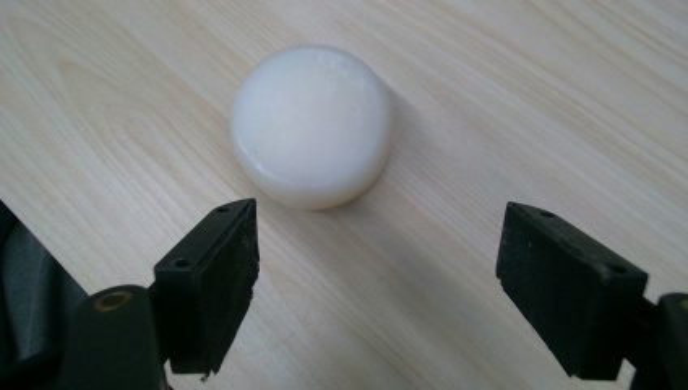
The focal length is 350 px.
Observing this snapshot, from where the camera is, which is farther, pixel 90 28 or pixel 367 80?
pixel 90 28

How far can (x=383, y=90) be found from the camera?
14.1 cm

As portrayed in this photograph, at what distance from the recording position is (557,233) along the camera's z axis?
76 millimetres

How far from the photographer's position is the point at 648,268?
151 mm

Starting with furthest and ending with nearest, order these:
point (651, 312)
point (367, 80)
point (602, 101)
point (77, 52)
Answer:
point (77, 52)
point (602, 101)
point (367, 80)
point (651, 312)

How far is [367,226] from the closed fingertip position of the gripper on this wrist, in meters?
0.050

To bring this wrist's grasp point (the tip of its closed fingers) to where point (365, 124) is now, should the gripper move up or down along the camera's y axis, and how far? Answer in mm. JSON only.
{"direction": "up", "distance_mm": 33}

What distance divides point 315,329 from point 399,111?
10.8cm

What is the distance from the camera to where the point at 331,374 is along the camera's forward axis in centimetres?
15.3

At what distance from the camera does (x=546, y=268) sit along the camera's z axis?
3.02 inches

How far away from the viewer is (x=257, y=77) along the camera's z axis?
13.9 cm

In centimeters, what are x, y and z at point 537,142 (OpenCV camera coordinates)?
(9.0, -2.4, 16.2)

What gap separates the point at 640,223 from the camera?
154mm

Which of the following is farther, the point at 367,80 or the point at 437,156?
the point at 437,156

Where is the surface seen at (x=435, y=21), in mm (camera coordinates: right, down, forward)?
(46, -86, 175)

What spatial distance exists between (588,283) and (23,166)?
0.779 feet

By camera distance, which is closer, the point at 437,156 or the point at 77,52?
the point at 437,156

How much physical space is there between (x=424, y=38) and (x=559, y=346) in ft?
0.487

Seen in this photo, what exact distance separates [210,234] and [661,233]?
0.185 m

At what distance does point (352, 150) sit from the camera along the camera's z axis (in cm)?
13.2

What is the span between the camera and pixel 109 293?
6.5cm

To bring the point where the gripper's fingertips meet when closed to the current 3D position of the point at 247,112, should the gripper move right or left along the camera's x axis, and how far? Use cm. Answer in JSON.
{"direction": "left", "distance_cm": 4.6}

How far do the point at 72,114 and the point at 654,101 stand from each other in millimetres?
284

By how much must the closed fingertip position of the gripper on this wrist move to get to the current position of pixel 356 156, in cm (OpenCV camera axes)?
(-0.4, -2.1, 2.0)

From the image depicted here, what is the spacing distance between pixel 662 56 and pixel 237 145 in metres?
0.197

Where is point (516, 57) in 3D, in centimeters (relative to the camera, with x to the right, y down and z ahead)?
(8.4, -6.6, 16.9)

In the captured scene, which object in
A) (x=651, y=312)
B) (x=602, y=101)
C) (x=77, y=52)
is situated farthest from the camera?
(x=77, y=52)
